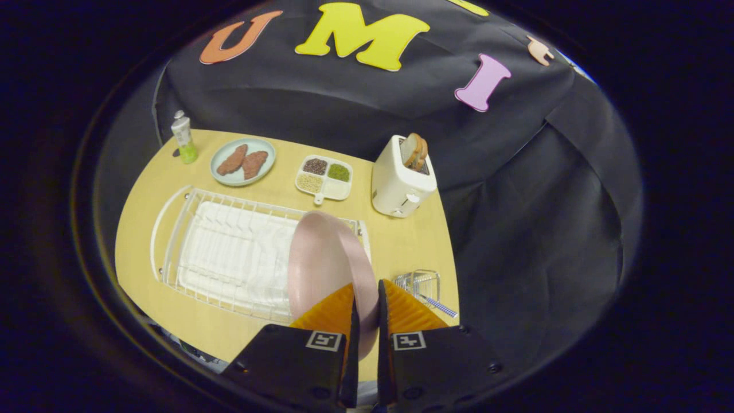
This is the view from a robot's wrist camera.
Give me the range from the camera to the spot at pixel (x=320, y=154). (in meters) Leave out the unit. 0.610
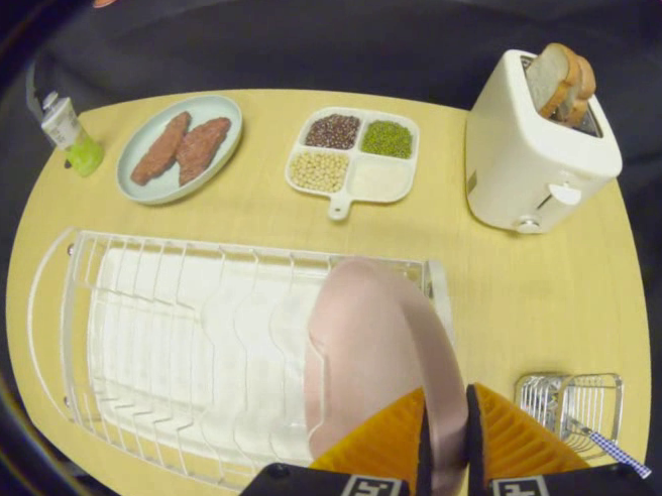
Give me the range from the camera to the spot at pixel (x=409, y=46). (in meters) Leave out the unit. 0.443
